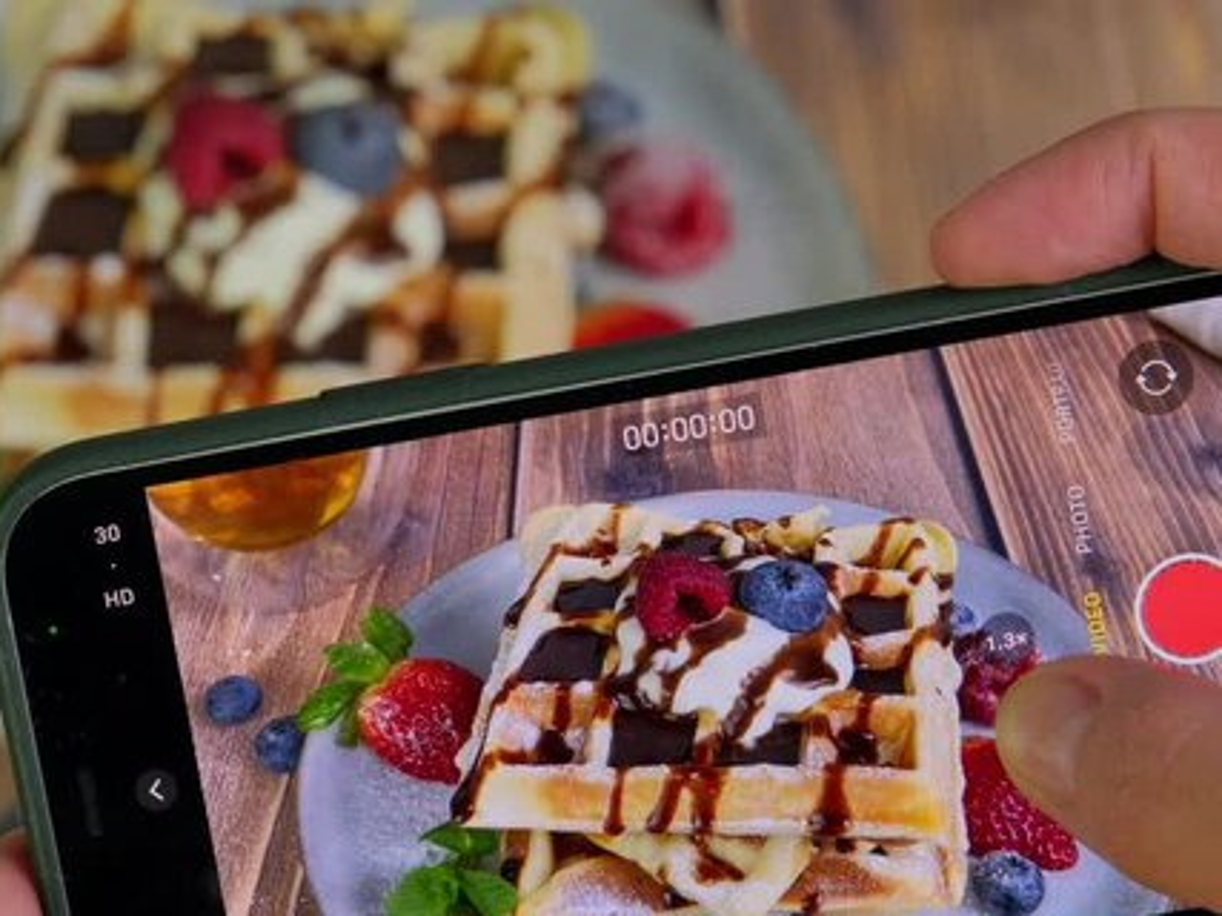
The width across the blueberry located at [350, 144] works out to 2 cm.
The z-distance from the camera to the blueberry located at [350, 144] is 52 cm.
